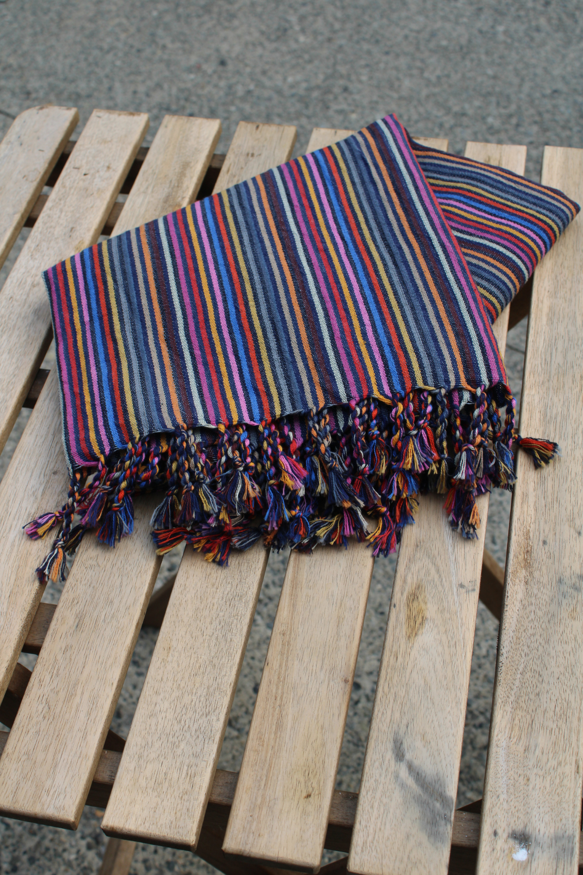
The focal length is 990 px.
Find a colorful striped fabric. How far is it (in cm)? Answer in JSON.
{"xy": [294, 352], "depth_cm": 77.4}
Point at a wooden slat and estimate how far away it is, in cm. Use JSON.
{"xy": [191, 642], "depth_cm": 70.5}
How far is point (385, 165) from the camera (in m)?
0.870
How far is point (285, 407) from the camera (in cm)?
75.4
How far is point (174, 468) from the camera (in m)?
0.745
